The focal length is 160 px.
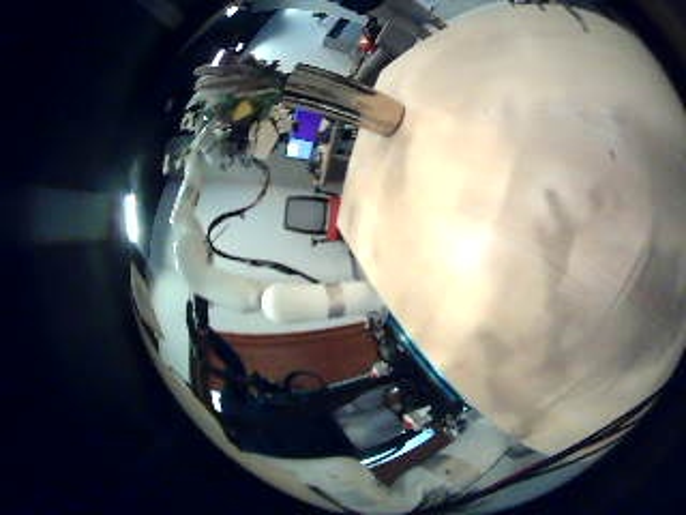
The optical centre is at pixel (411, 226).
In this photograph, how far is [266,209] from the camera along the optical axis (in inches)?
67.96

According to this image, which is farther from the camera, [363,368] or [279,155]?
[279,155]

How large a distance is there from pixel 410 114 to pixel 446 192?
0.789 feet

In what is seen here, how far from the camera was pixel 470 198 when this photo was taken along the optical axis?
0.695 feet

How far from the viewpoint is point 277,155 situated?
72.66 inches

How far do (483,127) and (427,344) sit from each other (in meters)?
0.363

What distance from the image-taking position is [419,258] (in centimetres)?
28.1

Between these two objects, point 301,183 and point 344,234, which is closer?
point 344,234

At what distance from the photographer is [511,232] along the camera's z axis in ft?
0.548

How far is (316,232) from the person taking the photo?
178.4cm

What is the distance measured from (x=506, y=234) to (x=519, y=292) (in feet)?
0.224

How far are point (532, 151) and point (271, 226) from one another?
8.185 feet

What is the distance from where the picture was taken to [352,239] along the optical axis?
54.7 centimetres

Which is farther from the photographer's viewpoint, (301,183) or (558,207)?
(301,183)

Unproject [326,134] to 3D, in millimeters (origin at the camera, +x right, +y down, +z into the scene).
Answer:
(-841, -914, 1331)

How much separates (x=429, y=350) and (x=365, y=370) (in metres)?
1.528

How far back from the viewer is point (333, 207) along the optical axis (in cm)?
168.7

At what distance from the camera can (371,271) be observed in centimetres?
41.9

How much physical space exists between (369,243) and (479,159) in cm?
34.4

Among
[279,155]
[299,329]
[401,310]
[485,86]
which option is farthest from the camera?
[279,155]

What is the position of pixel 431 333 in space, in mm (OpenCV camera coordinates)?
(34, 182, 241)

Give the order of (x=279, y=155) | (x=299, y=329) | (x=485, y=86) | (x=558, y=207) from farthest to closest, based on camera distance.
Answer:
(x=279, y=155) > (x=299, y=329) > (x=485, y=86) > (x=558, y=207)

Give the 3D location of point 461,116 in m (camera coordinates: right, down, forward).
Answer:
(0.082, -0.181, 0.226)
